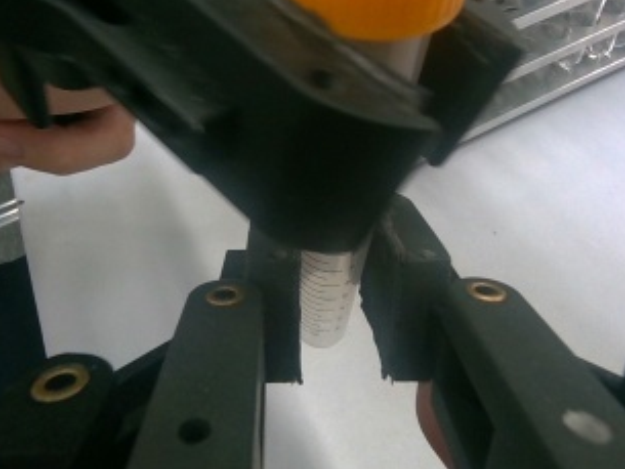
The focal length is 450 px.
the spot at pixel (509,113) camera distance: 10.1 inches.
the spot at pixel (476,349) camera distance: 2.5 inches.
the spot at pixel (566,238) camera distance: 8.5 inches.
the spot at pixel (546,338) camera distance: 2.5 inches.
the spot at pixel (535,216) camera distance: 8.9 inches.
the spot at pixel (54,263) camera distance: 9.0 inches.
